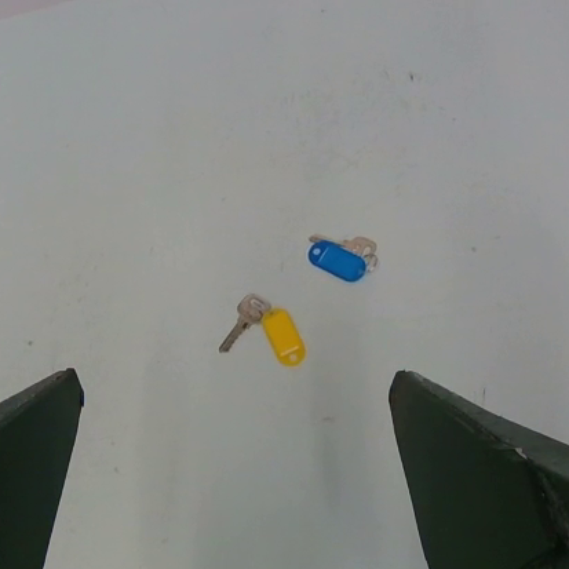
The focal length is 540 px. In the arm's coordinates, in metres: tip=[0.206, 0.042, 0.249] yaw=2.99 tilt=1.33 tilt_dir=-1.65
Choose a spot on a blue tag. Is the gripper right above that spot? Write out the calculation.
Blue tag: at (332, 258)
Going straight down, the gripper lands at: (336, 492)
Gap right in the image ≈ 0.012 m
Gap up in the image ≈ 0.175 m
Image right, in the arm's axes = (cos(yaw), sin(yaw)) = (cos(2.99), sin(2.99)) = (-0.989, 0.151)
Image up, in the arm's axes = (-sin(yaw), cos(yaw)) = (-0.151, -0.989)
Move = gap right · image right + gap up · image up = 0.012 · (-0.989, 0.151) + 0.175 · (-0.151, -0.989) = (-0.038, -0.171) m
Target = tip + move = (0.206, 0.042) + (-0.038, -0.171) = (0.168, -0.129) m
Distance to move = √((-0.038)² + (-0.171)²) = 0.175 m
Lined up (within 0.02 m)? 0.175 ≥ 0.02, so no
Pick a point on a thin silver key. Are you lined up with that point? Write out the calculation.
Thin silver key: at (252, 306)
Going straight down, the gripper lands at: (336, 492)
Gap right in the image ≈ -0.054 m
Gap up in the image ≈ 0.142 m
Image right, in the arm's axes = (cos(yaw), sin(yaw)) = (cos(2.99), sin(2.99)) = (-0.989, 0.151)
Image up, in the arm's axes = (-sin(yaw), cos(yaw)) = (-0.151, -0.989)
Move = gap right · image right + gap up · image up = -0.054 · (-0.989, 0.151) + 0.142 · (-0.151, -0.989) = (0.032, -0.149) m
Target = tip + move = (0.206, 0.042) + (0.032, -0.149) = (0.238, -0.107) m
Distance to move = √(0.032² + (-0.149)²) = 0.152 m
Lined up (within 0.02 m)? 0.152 ≥ 0.02, so no
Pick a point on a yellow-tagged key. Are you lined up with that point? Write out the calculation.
Yellow-tagged key: at (280, 329)
Going straight down, the gripper lands at: (336, 492)
Gap right in the image ≈ -0.032 m
Gap up in the image ≈ 0.118 m
Image right, in the arm's axes = (cos(yaw), sin(yaw)) = (cos(2.99), sin(2.99)) = (-0.989, 0.151)
Image up, in the arm's axes = (-sin(yaw), cos(yaw)) = (-0.151, -0.989)
Move = gap right · image right + gap up · image up = -0.032 · (-0.989, 0.151) + 0.118 · (-0.151, -0.989) = (0.014, -0.122) m
Target = tip + move = (0.206, 0.042) + (0.014, -0.122) = (0.220, -0.080) m
Distance to move = √(0.014² + (-0.122)²) = 0.123 m
Lined up (within 0.02 m)? 0.123 ≥ 0.02, so no
